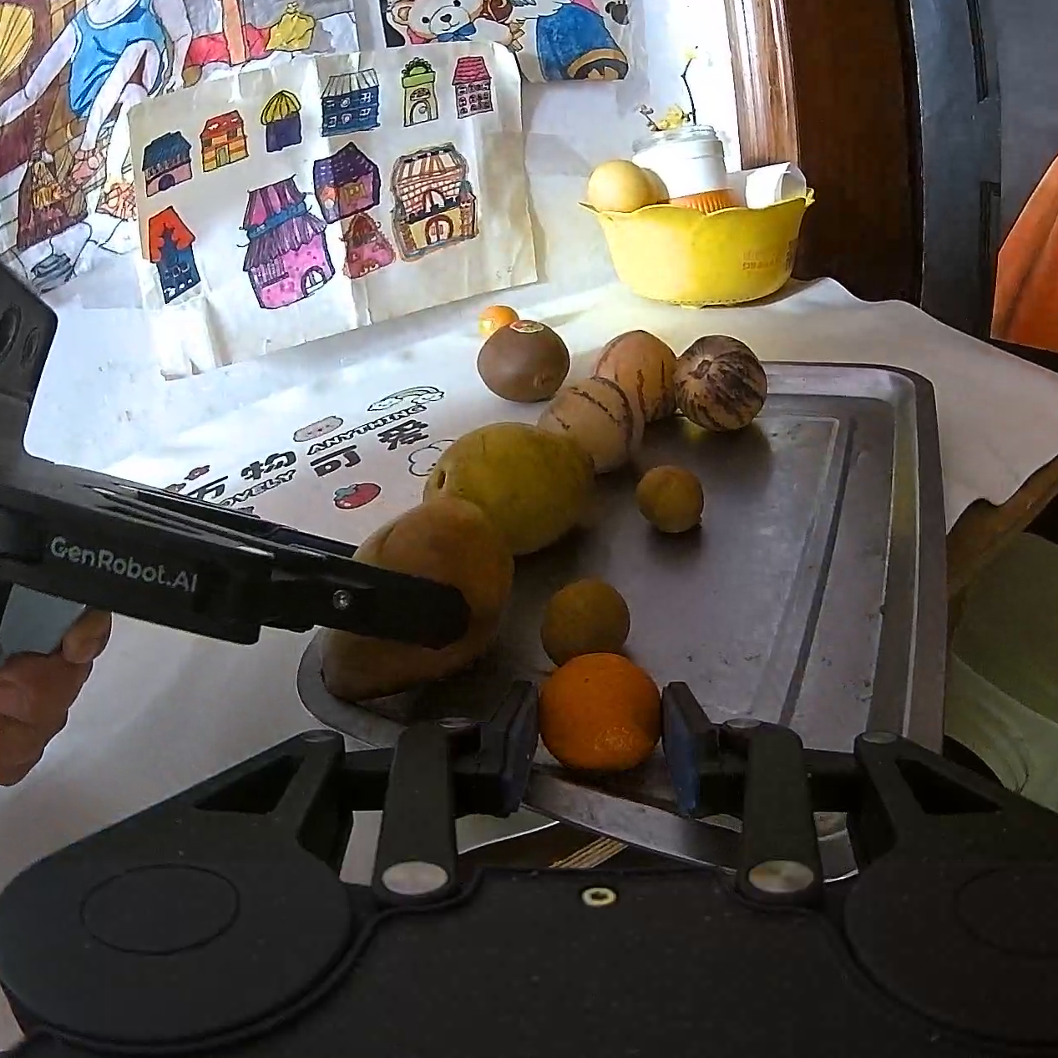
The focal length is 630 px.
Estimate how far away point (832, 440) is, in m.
0.294
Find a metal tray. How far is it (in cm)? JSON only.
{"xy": [798, 611], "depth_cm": 20.2}
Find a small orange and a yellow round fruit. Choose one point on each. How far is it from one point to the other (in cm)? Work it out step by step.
Small orange: at (599, 705), depth ≈ 13.6 cm
Yellow round fruit: at (584, 619), depth ≈ 18.8 cm
Gap in the image plane ≈ 1.4 cm
Depth gap = 18.8 - 13.6 = 5.2 cm
Distance = √(gap in the image plane² + depth gap²) = √(1.4² + 5.2²) = 5.4 cm
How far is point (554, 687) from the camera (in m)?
0.142
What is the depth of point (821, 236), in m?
0.572
